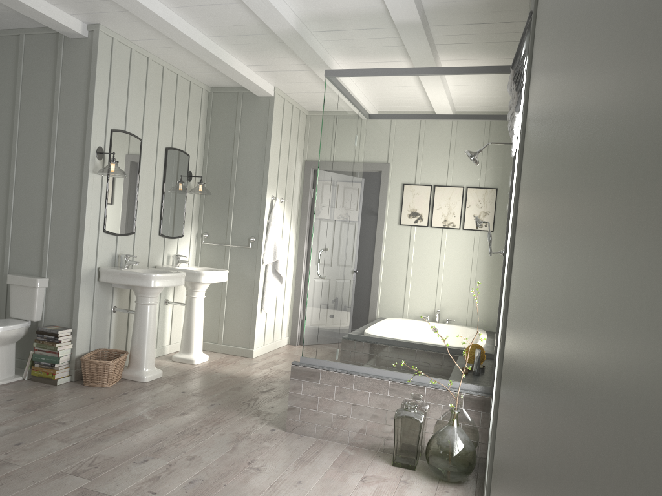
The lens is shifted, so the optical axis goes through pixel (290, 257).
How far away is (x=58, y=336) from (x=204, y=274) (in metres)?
1.40

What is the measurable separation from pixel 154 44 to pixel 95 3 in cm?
82

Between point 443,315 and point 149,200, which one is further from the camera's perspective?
point 149,200

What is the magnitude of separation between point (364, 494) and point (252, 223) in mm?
3450

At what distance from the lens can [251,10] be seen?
3.62 m

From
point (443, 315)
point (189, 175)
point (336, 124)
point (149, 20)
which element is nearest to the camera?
point (443, 315)

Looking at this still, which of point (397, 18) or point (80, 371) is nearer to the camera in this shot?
point (397, 18)

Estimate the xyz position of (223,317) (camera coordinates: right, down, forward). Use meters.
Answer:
(-0.71, 0.63, 5.99)

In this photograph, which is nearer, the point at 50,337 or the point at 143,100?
the point at 50,337

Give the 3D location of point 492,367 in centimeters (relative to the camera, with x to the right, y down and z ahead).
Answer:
(117, 65, 333)

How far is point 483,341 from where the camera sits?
3.34m

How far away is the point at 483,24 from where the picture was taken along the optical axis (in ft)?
12.4

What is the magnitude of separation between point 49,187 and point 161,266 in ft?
4.21

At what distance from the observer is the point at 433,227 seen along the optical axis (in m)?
3.44

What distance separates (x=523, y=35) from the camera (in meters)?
2.16

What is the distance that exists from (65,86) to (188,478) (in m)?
3.20

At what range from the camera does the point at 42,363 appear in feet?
14.3

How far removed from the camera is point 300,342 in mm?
6840

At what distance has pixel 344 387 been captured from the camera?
3588mm

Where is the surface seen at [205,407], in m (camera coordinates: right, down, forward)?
(-0.62, 1.08, 4.10)

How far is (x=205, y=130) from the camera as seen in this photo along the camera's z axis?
6.05 m

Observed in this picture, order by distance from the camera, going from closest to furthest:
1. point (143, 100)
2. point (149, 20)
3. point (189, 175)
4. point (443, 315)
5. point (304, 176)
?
point (443, 315) → point (149, 20) → point (143, 100) → point (189, 175) → point (304, 176)

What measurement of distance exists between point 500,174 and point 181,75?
3394mm
